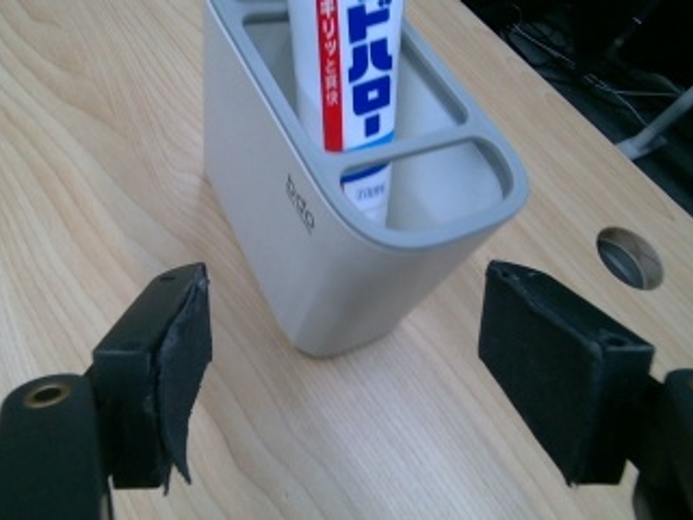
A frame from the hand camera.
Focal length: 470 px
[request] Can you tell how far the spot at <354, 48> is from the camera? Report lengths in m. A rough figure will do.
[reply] 0.17 m, roughly.
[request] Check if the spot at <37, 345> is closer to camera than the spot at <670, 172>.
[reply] Yes
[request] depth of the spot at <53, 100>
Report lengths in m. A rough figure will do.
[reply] Approximately 0.27 m.
